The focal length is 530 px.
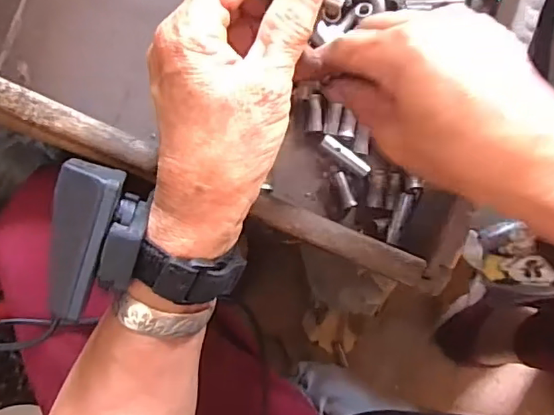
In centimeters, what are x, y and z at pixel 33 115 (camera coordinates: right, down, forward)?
(-12.9, -4.9, 27.5)

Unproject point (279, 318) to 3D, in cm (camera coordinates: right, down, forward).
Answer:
(0.3, 16.2, 77.5)

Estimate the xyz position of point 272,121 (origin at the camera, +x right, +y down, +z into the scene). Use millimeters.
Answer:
(-2, -38, 236)

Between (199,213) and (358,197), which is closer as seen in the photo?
(199,213)

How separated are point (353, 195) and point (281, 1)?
0.162 metres

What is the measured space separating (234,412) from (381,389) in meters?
0.497

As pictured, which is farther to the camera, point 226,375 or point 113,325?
point 226,375

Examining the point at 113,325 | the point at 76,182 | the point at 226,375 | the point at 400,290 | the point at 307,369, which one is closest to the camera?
the point at 76,182

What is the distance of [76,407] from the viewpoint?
27.0 cm

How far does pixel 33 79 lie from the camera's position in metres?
0.351

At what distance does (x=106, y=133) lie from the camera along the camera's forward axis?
281 millimetres

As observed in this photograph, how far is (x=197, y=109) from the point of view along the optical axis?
0.228 meters

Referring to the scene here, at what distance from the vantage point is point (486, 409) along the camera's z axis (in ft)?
2.634

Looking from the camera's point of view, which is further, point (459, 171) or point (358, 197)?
point (358, 197)

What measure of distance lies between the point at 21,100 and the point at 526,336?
24.48 inches

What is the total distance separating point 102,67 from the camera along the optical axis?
36.6 cm

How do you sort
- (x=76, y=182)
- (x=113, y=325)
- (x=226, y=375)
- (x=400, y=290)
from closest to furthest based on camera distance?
(x=76, y=182)
(x=113, y=325)
(x=226, y=375)
(x=400, y=290)

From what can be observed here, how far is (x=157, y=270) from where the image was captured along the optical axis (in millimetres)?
240

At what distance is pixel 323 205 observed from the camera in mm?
369

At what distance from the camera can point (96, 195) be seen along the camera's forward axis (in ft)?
0.756

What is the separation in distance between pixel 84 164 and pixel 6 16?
0.534 feet

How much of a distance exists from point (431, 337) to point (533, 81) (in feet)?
1.981

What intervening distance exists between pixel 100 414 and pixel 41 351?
9.6 centimetres
